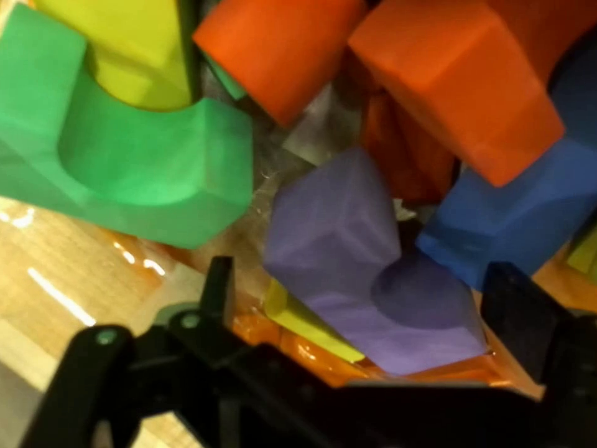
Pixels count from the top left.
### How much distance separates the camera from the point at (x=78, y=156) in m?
0.120 m

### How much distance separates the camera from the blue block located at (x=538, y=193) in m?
0.136 m

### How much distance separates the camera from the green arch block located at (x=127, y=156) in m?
0.132 m

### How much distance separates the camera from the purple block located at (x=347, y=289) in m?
0.136 m

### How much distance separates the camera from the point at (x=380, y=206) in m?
0.130 m

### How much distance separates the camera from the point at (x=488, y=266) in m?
0.153 m

